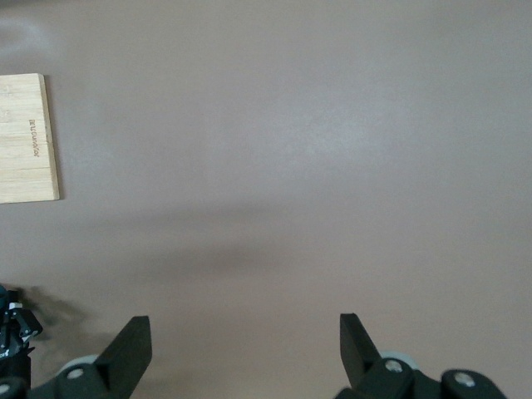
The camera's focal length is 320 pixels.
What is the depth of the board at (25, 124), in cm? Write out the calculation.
Physical span ≈ 23.8 cm
Edges: (23, 74), (29, 201)
Apparent span = sqrt((29 - 23)^2 + (201 - 74)^2) = 127 px
Depth = focal length * physical span / apparent span = 320 * 23.8 / 127 = 60.0 cm
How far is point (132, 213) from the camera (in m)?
0.630
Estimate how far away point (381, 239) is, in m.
0.619
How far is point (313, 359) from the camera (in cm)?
65.0
